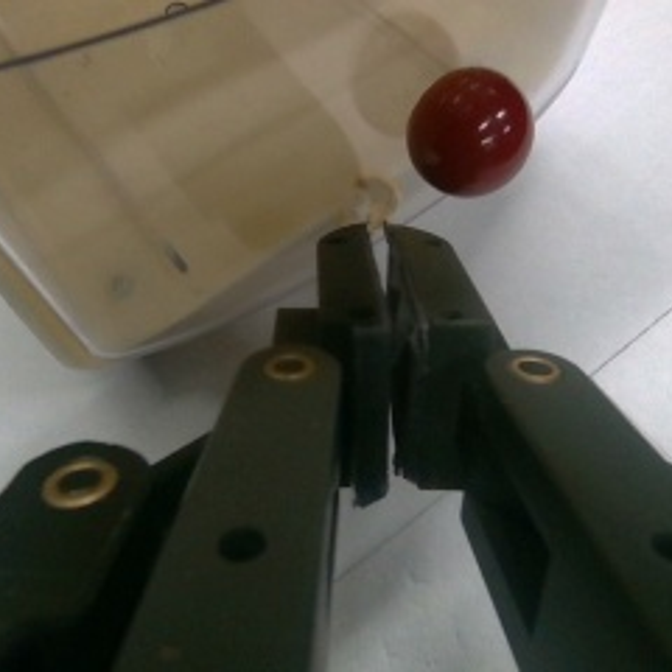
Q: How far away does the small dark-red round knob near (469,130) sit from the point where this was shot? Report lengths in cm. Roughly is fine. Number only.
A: 8
